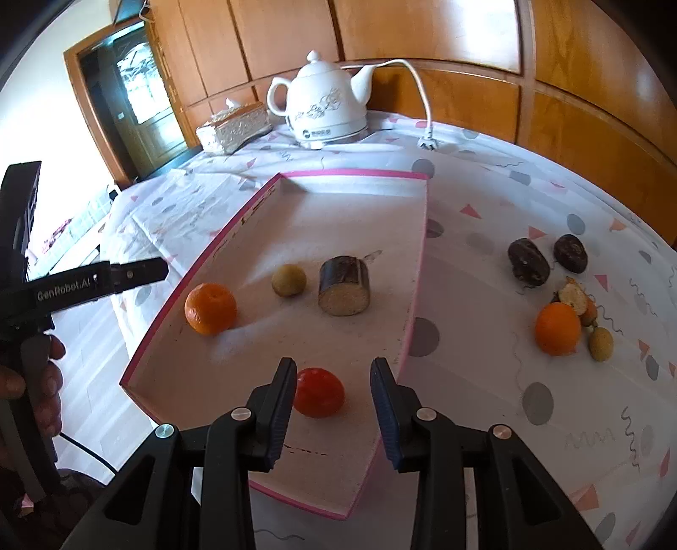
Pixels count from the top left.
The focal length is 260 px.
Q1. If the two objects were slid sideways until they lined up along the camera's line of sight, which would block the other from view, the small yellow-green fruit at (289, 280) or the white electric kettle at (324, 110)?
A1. the small yellow-green fruit

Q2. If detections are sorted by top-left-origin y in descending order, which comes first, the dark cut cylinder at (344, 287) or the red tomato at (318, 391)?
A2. the red tomato

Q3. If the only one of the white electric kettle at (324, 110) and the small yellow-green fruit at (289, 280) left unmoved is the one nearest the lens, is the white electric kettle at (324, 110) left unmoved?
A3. no

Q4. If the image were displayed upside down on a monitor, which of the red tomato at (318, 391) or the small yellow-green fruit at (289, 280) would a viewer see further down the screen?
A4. the small yellow-green fruit

